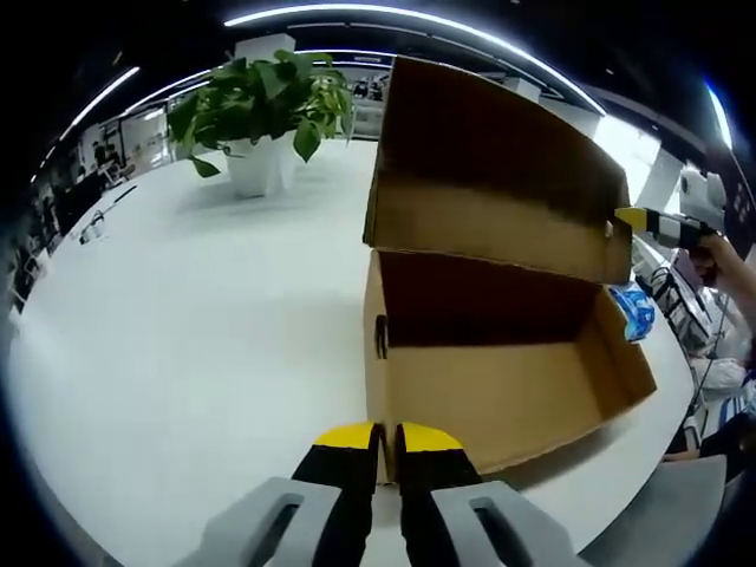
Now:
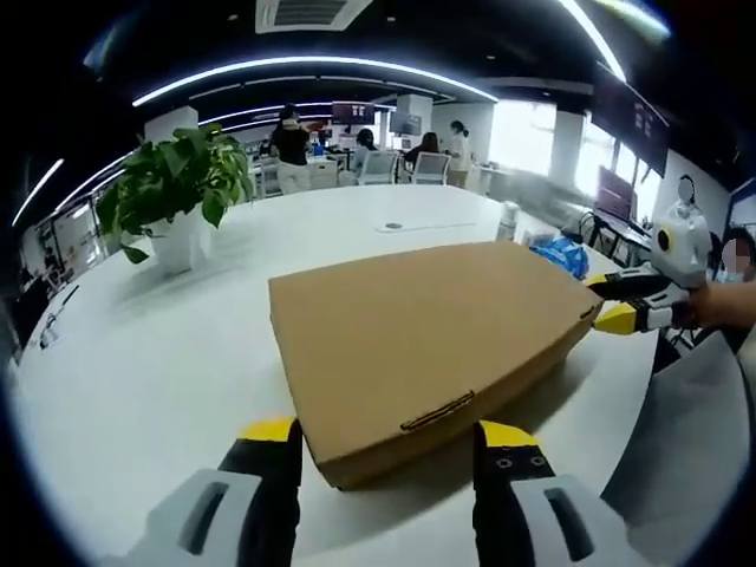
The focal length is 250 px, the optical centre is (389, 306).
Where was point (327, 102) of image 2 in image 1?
[435, 61]
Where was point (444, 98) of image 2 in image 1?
[552, 93]
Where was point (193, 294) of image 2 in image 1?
[262, 224]
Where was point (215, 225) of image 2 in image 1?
[304, 157]
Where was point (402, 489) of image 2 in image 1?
hidden
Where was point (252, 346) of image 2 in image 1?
[320, 304]
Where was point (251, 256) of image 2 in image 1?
[334, 199]
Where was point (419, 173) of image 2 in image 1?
hidden
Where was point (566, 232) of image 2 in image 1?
[640, 279]
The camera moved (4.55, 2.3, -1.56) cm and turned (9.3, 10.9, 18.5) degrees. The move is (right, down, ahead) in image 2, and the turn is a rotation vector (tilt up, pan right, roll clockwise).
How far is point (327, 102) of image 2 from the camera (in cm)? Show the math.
Match in image 1: (435, 61)
Lens distortion: too large to triangulate
Depth: about 433.4 cm
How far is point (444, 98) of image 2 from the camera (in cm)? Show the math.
Match in image 1: (552, 93)
Lens distortion: too large to triangulate
Depth: about 428.4 cm
